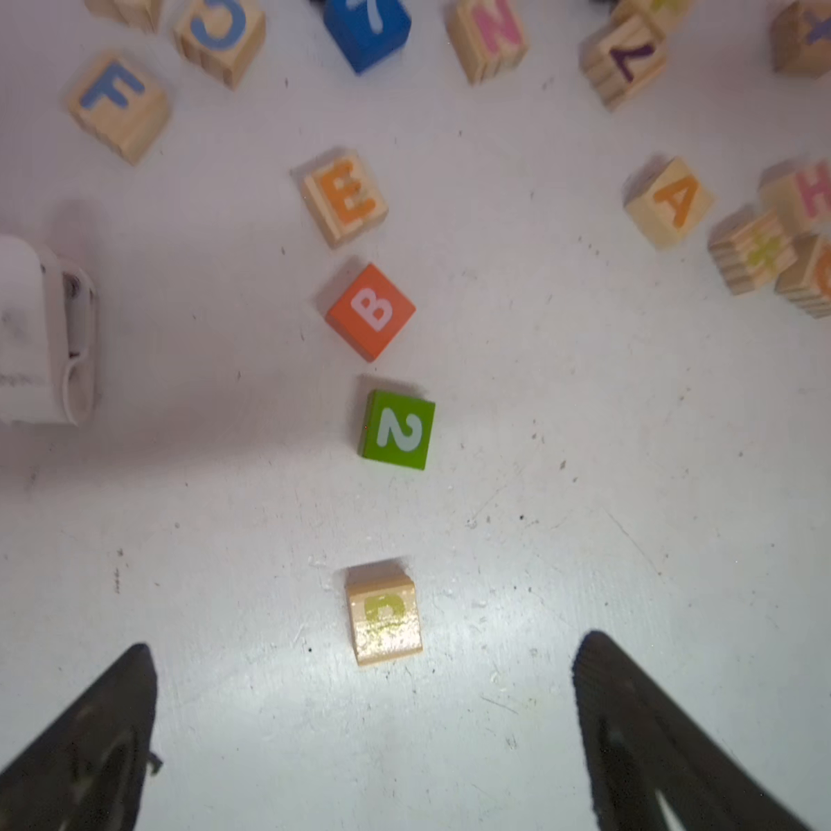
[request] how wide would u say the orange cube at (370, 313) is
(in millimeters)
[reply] roughly 29 mm
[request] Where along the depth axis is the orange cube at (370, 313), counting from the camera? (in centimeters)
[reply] roughly 21.0 cm
